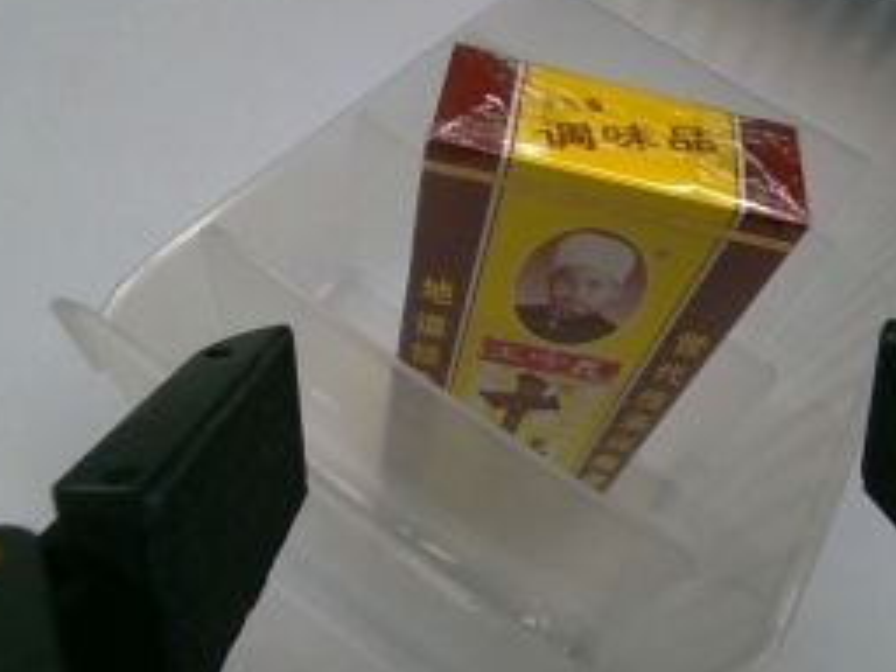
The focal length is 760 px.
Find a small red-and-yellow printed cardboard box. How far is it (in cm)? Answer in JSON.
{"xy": [610, 222], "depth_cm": 11.9}
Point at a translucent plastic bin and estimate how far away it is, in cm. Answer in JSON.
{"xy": [565, 596], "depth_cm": 19.5}
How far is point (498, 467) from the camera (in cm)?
16.2
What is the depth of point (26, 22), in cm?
27.8
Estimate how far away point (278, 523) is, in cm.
8.7
